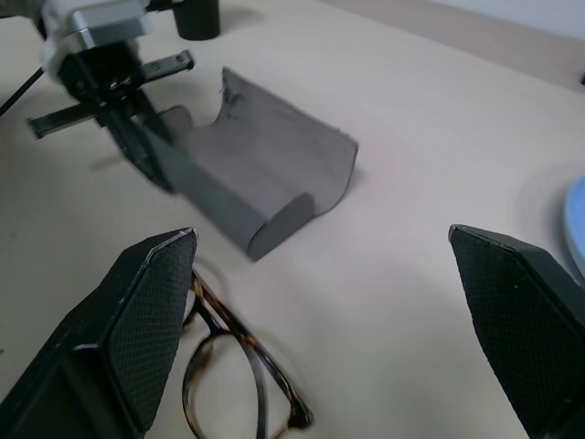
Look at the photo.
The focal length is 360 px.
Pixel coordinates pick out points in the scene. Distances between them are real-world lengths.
distance pixel column 537, row 361 to pixel column 108, row 95	27 cm
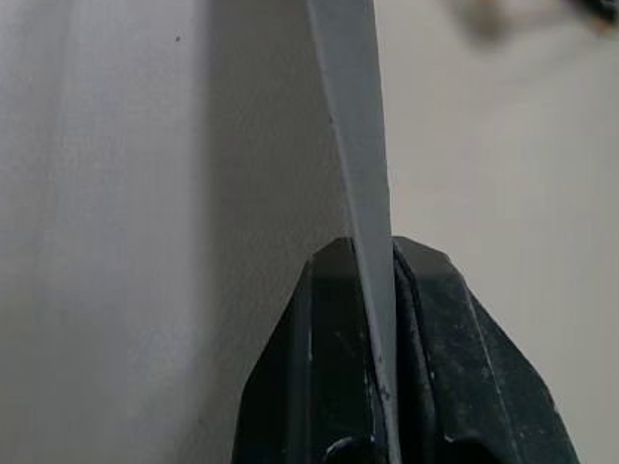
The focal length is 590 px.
distance pixel column 612, row 24 to pixel column 251, row 243	10 cm
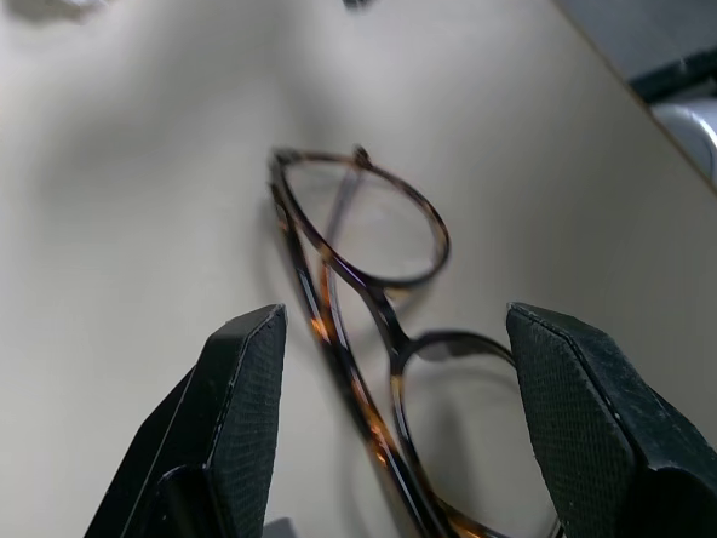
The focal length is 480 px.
distance pixel column 294, row 50 to pixel column 420, row 81	5 cm
